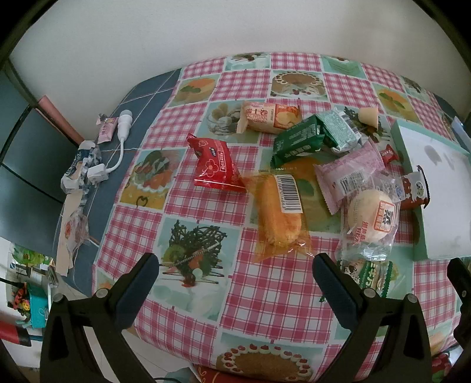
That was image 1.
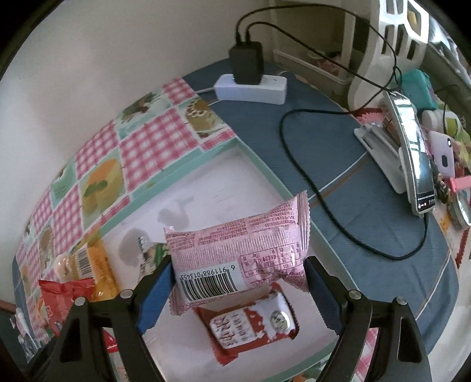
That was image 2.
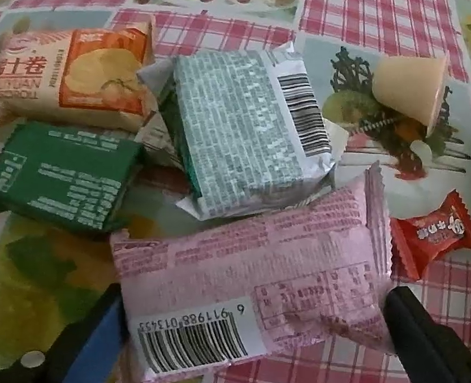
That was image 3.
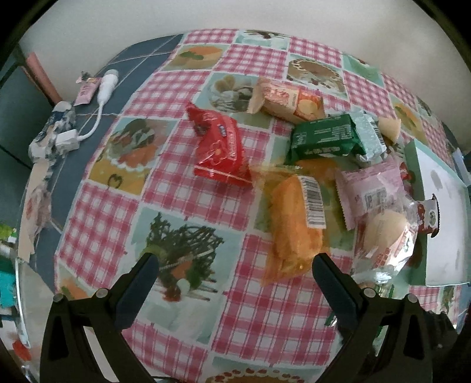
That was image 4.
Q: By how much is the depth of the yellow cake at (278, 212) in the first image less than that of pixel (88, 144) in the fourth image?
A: 2.1in.
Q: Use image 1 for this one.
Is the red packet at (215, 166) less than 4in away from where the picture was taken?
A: Nope.
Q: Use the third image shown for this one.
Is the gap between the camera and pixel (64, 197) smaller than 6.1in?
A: Yep.
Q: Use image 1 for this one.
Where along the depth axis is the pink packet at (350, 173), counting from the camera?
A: 6.9in.
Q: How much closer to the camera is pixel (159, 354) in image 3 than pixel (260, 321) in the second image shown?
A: 1.1in.
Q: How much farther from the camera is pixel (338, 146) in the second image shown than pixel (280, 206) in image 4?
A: 2.5in.
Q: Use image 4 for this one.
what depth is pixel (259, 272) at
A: 6.4in.
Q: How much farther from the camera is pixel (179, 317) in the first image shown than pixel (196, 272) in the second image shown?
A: 3.5in.
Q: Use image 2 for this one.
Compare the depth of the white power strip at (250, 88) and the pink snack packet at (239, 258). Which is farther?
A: The white power strip.
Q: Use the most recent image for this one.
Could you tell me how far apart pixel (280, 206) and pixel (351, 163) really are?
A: 5.3in.
